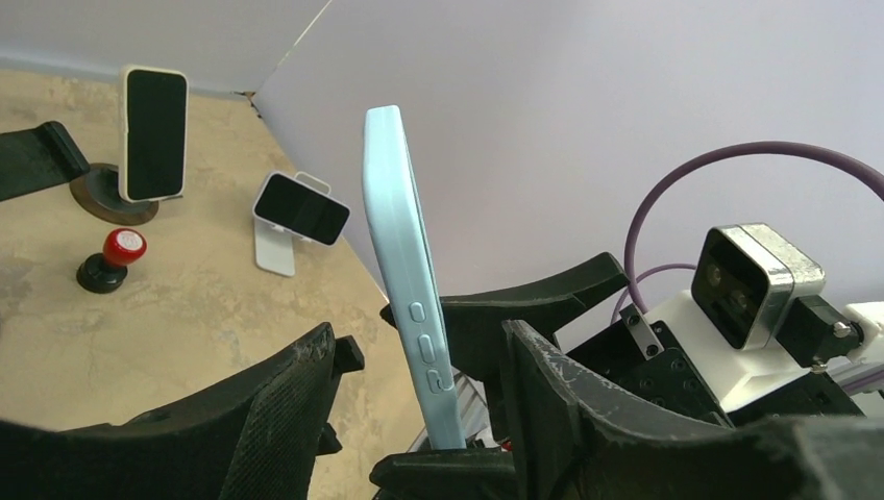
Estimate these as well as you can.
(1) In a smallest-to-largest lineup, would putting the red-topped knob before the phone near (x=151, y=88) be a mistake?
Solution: no
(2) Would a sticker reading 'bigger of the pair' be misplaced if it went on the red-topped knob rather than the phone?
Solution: yes
